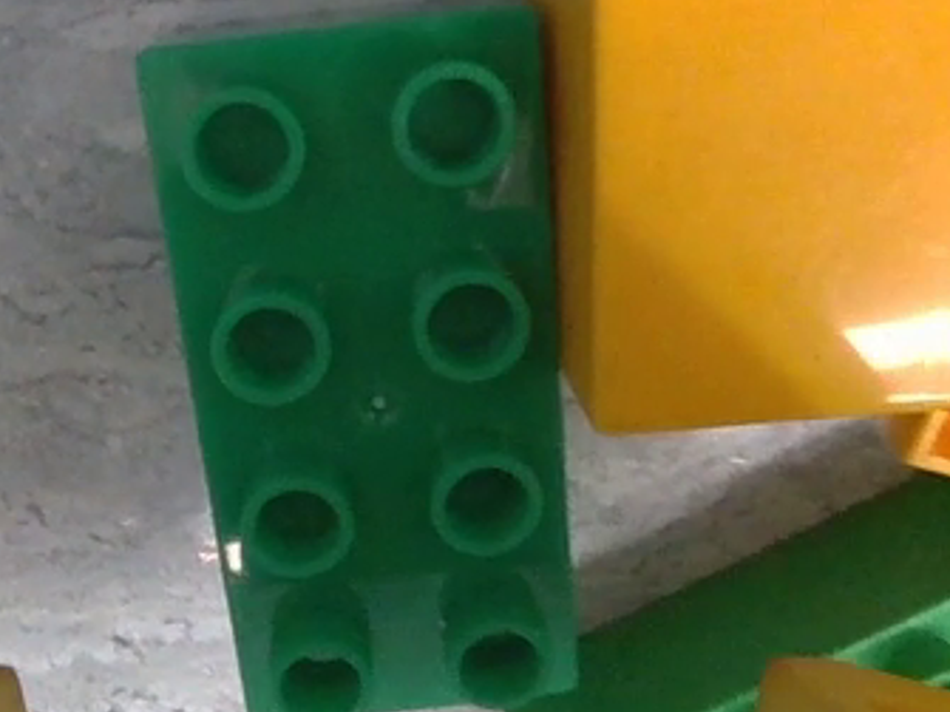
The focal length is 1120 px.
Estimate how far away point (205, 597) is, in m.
0.122
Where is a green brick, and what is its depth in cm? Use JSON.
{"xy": [353, 194], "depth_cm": 8.8}
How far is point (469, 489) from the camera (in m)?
0.096
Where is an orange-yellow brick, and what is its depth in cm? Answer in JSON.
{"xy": [801, 24], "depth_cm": 7.4}
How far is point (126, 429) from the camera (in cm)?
11.6
